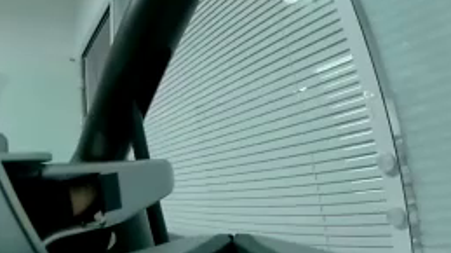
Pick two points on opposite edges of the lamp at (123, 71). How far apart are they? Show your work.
Real span ≈ 4.3 cm
Endpoints: (105, 63), (157, 87)
Apparent span = √((157 − 105)² + (87 − 63)²) = 57 px
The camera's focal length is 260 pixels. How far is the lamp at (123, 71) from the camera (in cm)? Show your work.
Depth = focal length × real span ÷ apparent span = 260 × 4.3 ÷ 57 = 19.6 cm
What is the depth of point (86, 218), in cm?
10.8
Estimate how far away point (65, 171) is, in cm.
10.1
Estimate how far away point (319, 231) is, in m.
0.522
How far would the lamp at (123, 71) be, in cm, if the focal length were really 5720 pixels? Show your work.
Depth = focal length × real span ÷ apparent span = 5720 × 4.3 ÷ 57 = 431.5 cm
